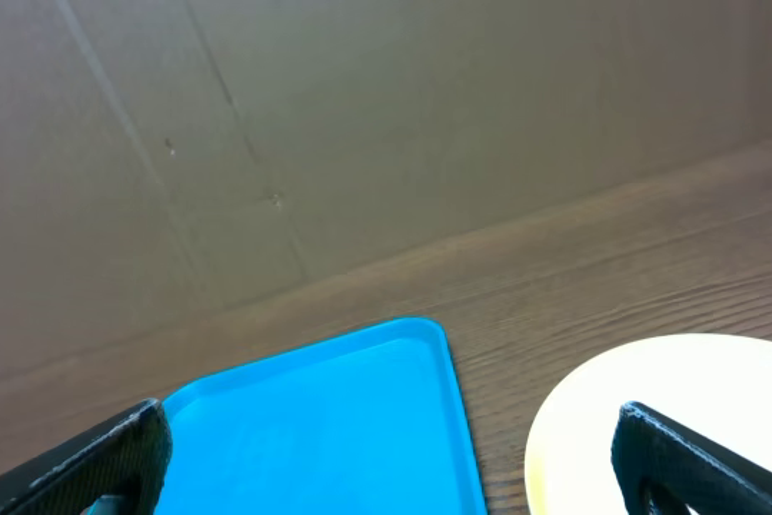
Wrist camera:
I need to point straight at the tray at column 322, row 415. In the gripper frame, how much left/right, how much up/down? 2.3 in to the left, 8.4 in down
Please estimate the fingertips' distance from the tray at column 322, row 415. approx 12.5 in
